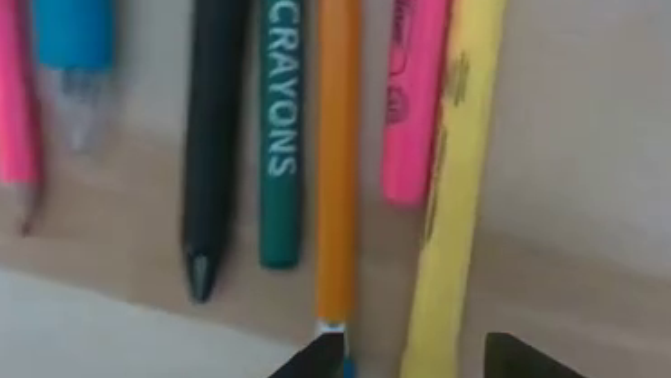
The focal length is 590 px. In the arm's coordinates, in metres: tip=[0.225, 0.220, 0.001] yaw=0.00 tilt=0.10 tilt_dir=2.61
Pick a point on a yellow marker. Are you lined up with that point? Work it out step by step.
Yellow marker: pixel (434, 270)
Where the gripper would land: (416, 329)
Gap right in the picture: about 0.003 m
Gap up in the picture: about 0.013 m
Picture right, in the arm's axes = (cos(yaw), sin(yaw)) = (cos(0.00), sin(0.00)) = (1.000, 0.000)
Picture up, in the arm's axes = (-sin(yaw), cos(yaw)) = (0.000, 1.000)
Move = gap right * picture right + gap up * picture up = 0.003 * (1.000, 0.000) + 0.013 * (0.000, 1.000) = (0.003, 0.013) m
Goal = tip + move = (0.225, 0.220) + (0.003, 0.013) = (0.228, 0.233) m
Distance to move = sqrt(0.003^2 + 0.013^2) = 0.013 m
Lined up (within 0.02 m)? 0.013 < 0.02, so yes
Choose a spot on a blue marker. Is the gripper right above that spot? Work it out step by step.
Blue marker: pixel (69, 8)
Where the gripper would land: (416, 329)
Gap right in the picture: about -0.064 m
Gap up in the picture: about 0.061 m
Picture right, in the arm's axes = (cos(yaw), sin(yaw)) = (cos(0.00), sin(0.00)) = (1.000, 0.000)
Picture up, in the arm's axes = (-sin(yaw), cos(yaw)) = (0.000, 1.000)
Move = gap right * picture right + gap up * picture up = -0.064 * (1.000, 0.000) + 0.061 * (0.000, 1.000) = (-0.064, 0.061) m
Goal = tip + move = (0.225, 0.220) + (-0.064, 0.061) = (0.161, 0.281) m
Distance to move = sqrt((-0.064)^2 + 0.061^2) = 0.088 m
Lined up (within 0.02 m)? 0.088 >= 0.02, so no
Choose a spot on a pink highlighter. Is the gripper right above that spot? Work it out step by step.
Pink highlighter: pixel (416, 60)
Where the gripper would land: (416, 329)
Gap right in the picture: about -0.002 m
Gap up in the picture: about 0.052 m
Picture right, in the arm's axes = (cos(yaw), sin(yaw)) = (cos(0.00), sin(0.00)) = (1.000, 0.000)
Picture up, in the arm's axes = (-sin(yaw), cos(yaw)) = (0.000, 1.000)
Move = gap right * picture right + gap up * picture up = -0.002 * (1.000, 0.000) + 0.052 * (0.000, 1.000) = (-0.002, 0.052) m
Goal = tip + move = (0.225, 0.220) + (-0.002, 0.052) = (0.223, 0.272) m
Distance to move = sqrt((-0.002)^2 + 0.052^2) = 0.052 m
Lined up (within 0.02 m)? 0.052 >= 0.02, so no
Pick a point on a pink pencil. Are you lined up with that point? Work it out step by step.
Pink pencil: pixel (2, 60)
Where the gripper would land: (416, 329)
Gap right in the picture: about -0.082 m
Gap up in the picture: about 0.052 m
Picture right, in the arm's axes = (cos(yaw), sin(yaw)) = (cos(0.00), sin(0.00)) = (1.000, 0.000)
Picture up, in the arm's axes = (-sin(yaw), cos(yaw)) = (0.000, 1.000)
Move = gap right * picture right + gap up * picture up = -0.082 * (1.000, 0.000) + 0.052 * (0.000, 1.000) = (-0.082, 0.052) m
Goal = tip + move = (0.225, 0.220) + (-0.082, 0.052) = (0.143, 0.272) m
Distance to move = sqrt((-0.082)^2 + 0.052^2) = 0.097 m
Lined up (within 0.02 m)? 0.097 >= 0.02, so no
